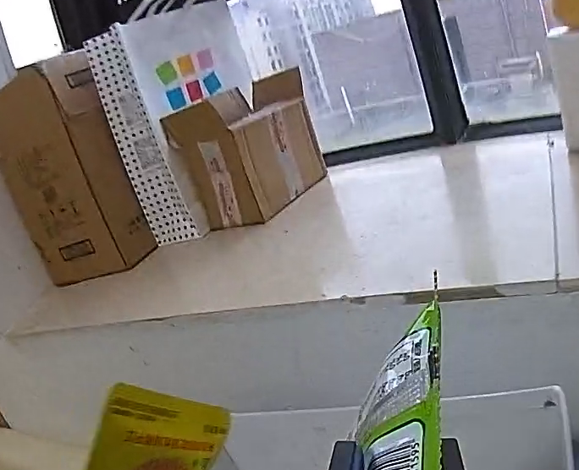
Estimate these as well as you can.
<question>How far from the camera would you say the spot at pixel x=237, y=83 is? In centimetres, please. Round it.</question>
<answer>101 cm.</answer>
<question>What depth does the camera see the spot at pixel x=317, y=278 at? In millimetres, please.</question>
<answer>560 mm.</answer>
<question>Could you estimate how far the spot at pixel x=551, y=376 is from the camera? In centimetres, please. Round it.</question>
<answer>42 cm.</answer>
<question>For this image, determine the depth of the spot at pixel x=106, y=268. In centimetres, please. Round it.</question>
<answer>89 cm.</answer>
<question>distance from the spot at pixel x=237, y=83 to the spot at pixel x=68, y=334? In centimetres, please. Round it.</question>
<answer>57 cm.</answer>
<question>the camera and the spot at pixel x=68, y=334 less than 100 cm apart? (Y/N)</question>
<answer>Y.</answer>
